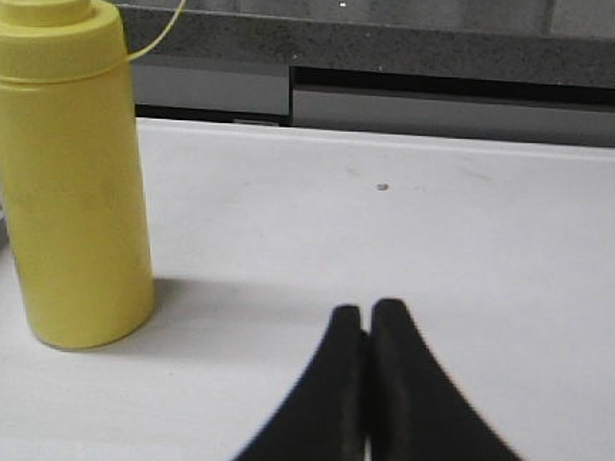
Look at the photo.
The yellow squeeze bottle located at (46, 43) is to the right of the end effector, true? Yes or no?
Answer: no
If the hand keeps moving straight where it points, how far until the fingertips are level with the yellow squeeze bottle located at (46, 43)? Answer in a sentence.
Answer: The along-axis distance from the fingertips to the yellow squeeze bottle located at (46, 43) works out to 18.1 cm.
